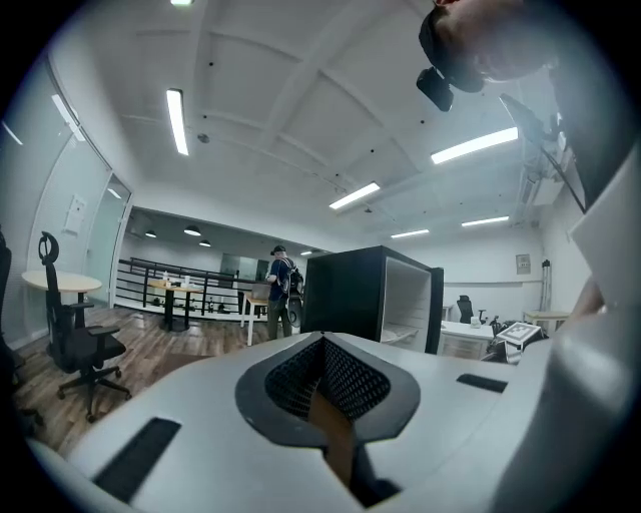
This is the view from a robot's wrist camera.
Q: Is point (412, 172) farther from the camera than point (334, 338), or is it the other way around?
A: point (412, 172)
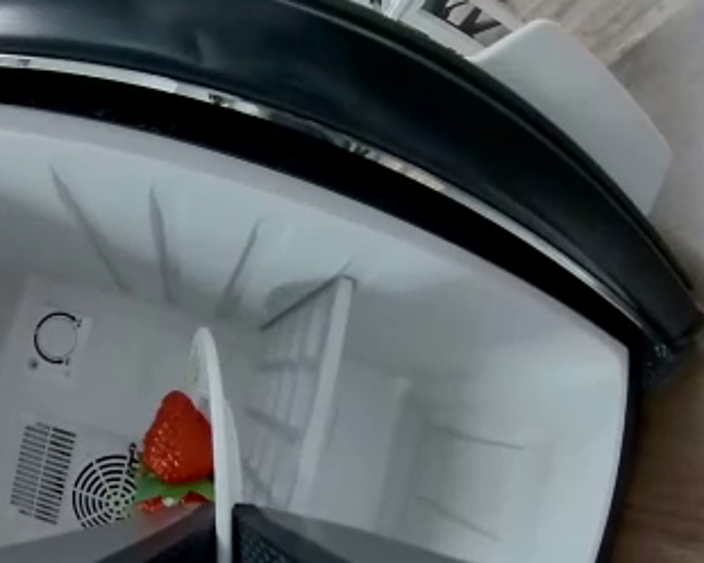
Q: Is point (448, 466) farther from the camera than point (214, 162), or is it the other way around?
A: point (448, 466)
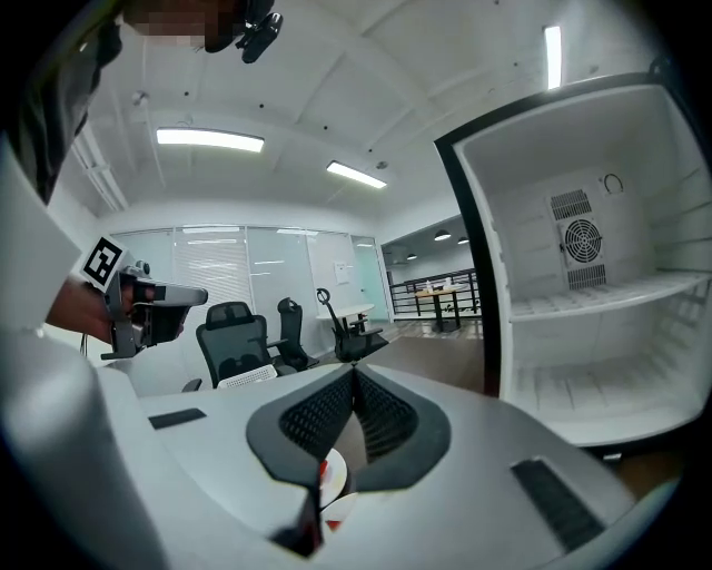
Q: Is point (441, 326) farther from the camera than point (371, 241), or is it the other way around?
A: point (371, 241)
